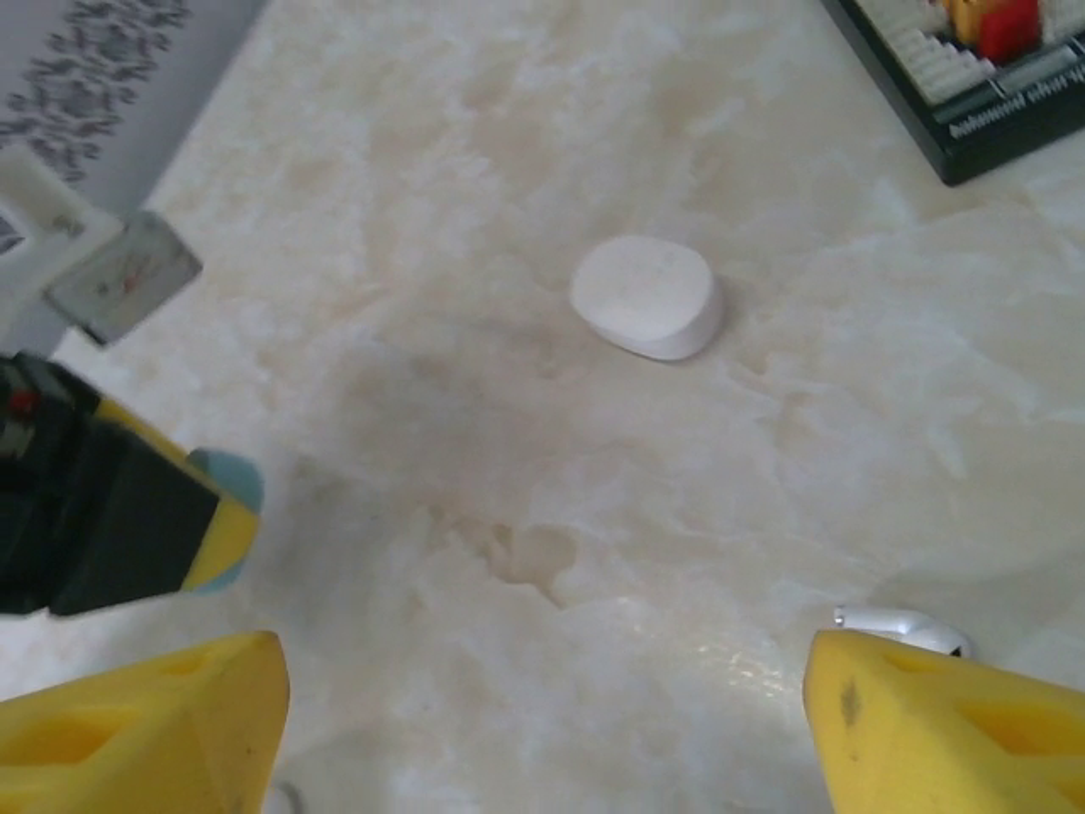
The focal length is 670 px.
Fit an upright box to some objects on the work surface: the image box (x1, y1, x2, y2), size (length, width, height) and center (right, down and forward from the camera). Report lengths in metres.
- white oval object: [571, 236, 724, 361]; [0.056, 0.042, 0.027]; [0.042, -0.039, 0.256] m

